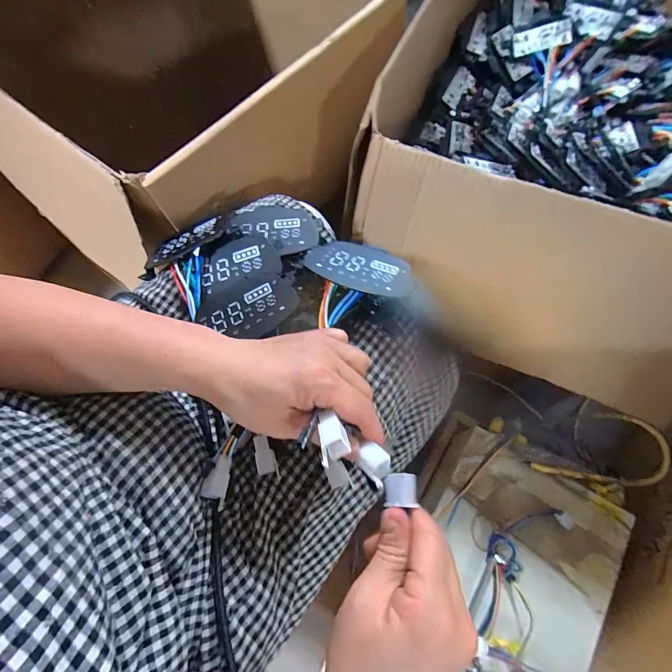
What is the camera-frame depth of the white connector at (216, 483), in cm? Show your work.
Edges: (224, 456), (211, 500)
Real size across the line of sight: about 3.6 cm
Size in the image = sqrt((224 - 211)^2 + (500 - 456)^2) = 46 px
Focal length: about 360 px
Depth = focal length * real size / size in the image = 360 * 3.6 / 46 = 28.2 cm
